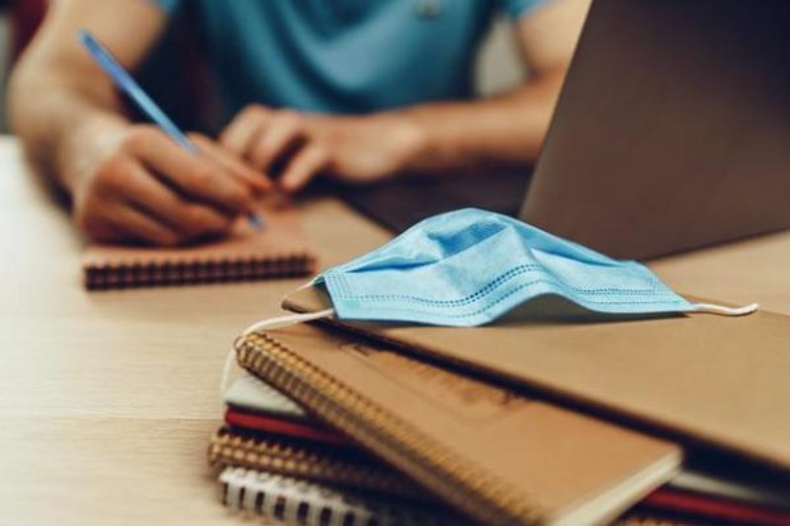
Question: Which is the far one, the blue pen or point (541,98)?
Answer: Point (541,98)

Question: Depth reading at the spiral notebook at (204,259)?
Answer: 0.763 metres

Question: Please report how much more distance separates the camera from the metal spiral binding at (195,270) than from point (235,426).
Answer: 0.213 metres

